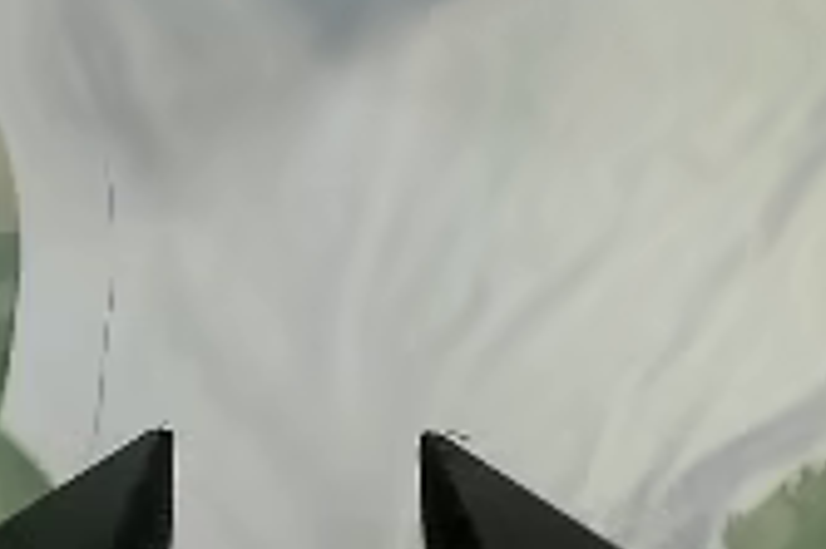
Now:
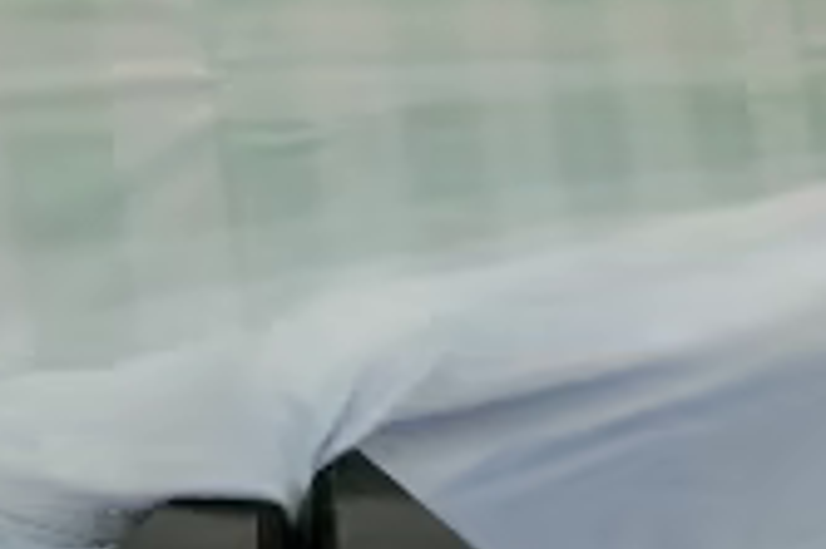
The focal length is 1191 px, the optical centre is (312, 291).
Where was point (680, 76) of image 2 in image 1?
out of view
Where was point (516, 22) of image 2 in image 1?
out of view
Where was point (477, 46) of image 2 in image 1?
out of view
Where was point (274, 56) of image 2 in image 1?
out of view
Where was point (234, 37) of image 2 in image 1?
out of view
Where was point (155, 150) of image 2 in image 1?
out of view
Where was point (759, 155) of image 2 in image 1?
out of view
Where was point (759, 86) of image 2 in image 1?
out of view
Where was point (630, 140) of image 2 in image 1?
out of view
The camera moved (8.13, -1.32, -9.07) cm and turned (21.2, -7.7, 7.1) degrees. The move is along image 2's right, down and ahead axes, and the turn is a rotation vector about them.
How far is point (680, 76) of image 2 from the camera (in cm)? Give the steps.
In image 1: out of view, so can't triangulate
Depth by eye ≈ 53.7 cm
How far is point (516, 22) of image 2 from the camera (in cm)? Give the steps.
In image 1: out of view, so can't triangulate
Depth by eye ≈ 49.5 cm
